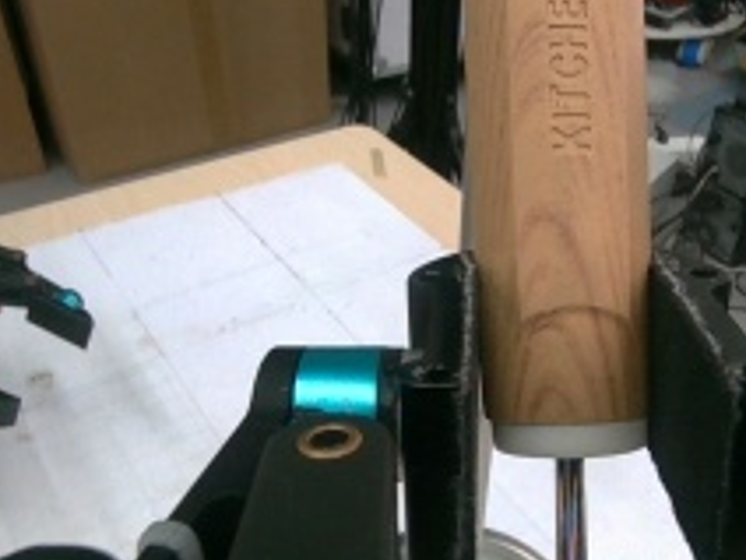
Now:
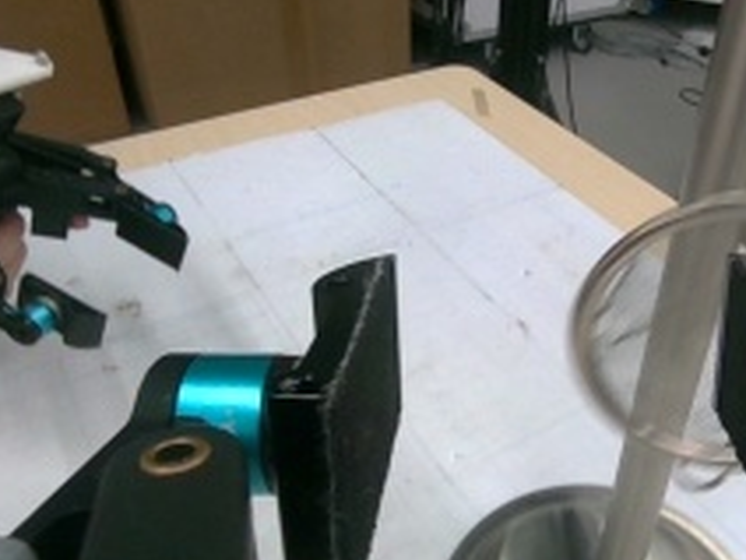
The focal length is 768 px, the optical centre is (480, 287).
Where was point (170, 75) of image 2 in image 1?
[87, 116]
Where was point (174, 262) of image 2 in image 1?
[81, 342]
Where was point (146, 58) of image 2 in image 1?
[61, 100]
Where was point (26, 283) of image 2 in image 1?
out of view
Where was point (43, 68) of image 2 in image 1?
out of view
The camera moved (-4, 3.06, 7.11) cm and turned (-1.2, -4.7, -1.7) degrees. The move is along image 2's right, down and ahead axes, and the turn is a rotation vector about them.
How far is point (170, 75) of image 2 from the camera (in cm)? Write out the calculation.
Same point in image 1: (87, 116)
Lens distortion: small
With the camera's turn undone = (87, 116) rotated by (1.2, 4.7, 1.7) degrees = (167, 95)
Disparity in y = 95 - 75 = 20 px
Pixels from centre = 95 - 287 = -192 px
Depth = (focal length × move down - pixels from centre × move ahead) / disparity = (768 × 3.06 - (-192) × 7.11) / 20 = (2350.08 - (-1365.12)) / 20 = 3715.2 / 20 = 185.8 cm
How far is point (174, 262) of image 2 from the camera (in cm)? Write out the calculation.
Same point in image 1: (81, 342)
Lens distortion: small
With the camera's turn undone = (81, 342) rotated by (1.2, 4.7, 1.7) degrees = (157, 314)
Disparity in y = 314 - 262 = 52 px
Pixels from centre = 314 - 287 = 27 px
Depth = (focal length × move down - pixels from centre × move ahead) / disparity = (768 × 3.06 - 27 × 7.11) / 52 = (2350.08 - 191.97) / 52 = 2158.11 / 52 = 41.5 cm
